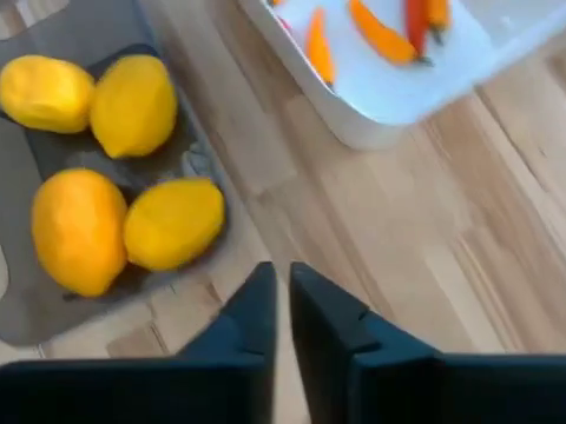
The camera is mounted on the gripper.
I'd like the distance from the camera to pixel (267, 219).
26.4 centimetres
What depth would a depth sensor at the camera report for pixel (46, 285)?
26.2 centimetres
What is the distance between the camera and pixel (353, 42)?
27.2 centimetres
Work out which of pixel (165, 128) and pixel (248, 21) is closer to the camera.
Pixel (165, 128)
Estimate how far from the lens pixel (334, 244) is.
26.1 centimetres
